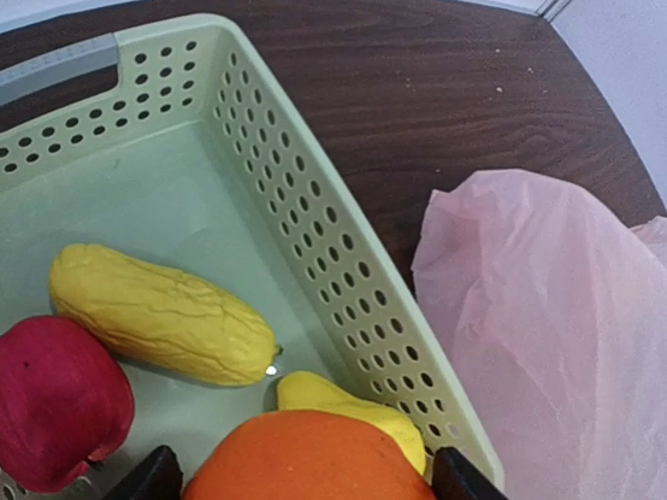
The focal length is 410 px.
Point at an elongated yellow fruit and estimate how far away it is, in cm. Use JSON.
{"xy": [164, 315], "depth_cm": 17.3}
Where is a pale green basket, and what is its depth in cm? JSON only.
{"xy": [267, 94], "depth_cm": 18.9}
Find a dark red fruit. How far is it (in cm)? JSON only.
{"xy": [51, 400], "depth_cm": 12.5}
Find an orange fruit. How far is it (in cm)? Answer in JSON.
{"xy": [308, 480], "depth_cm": 7.4}
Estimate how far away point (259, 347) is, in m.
0.187
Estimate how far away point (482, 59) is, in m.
0.407
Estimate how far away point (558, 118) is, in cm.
42.2
